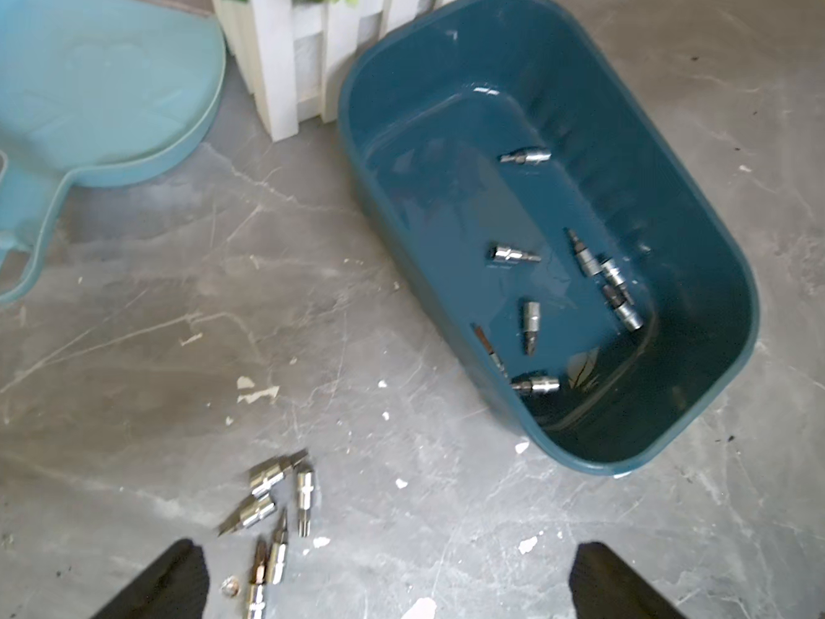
Compared with the fingertips, the light blue dustpan seen at [80, 76] sits off to the side by 18.7cm left.
The Euclidean distance from the gripper fingertips to the white picket fence seen at [295, 40] is 22.3cm.
As shown by the wrist cam, the gripper reaches the light blue dustpan seen at [80, 76] in aim by moving up.
